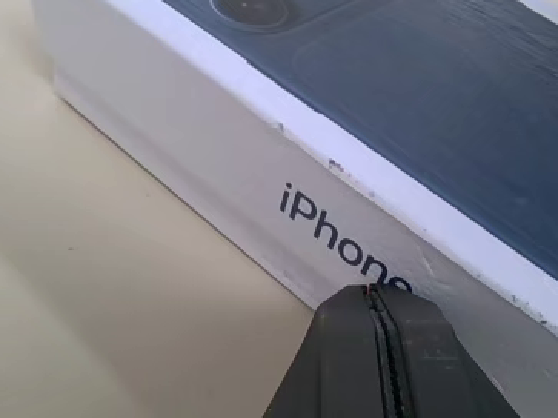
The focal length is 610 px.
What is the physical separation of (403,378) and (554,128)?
7.2 centimetres

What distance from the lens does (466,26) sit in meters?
0.137

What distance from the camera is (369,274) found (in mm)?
99

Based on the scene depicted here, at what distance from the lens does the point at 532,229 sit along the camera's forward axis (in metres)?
0.092

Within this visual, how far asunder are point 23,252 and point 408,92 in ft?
0.255

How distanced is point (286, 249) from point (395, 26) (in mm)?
56

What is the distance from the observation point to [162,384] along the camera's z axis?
0.341 ft

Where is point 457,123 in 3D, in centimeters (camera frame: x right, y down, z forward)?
(3.2, -1.5, 10.8)

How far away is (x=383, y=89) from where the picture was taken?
110 mm

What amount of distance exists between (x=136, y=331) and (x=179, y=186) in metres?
0.033

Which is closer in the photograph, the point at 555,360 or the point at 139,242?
the point at 555,360

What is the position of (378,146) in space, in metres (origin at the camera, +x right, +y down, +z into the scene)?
(0.016, -0.010, 0.097)

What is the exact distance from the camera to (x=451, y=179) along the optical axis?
9.6 cm

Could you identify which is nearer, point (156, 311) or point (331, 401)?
point (331, 401)

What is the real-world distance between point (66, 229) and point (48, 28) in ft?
0.141

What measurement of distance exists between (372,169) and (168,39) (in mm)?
43

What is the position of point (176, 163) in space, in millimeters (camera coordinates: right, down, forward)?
(-20, -9, 121)

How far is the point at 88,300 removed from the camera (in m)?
0.113

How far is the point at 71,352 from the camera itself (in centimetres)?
10.5

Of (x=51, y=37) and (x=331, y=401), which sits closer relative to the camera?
(x=331, y=401)

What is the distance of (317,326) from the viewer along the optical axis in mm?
78
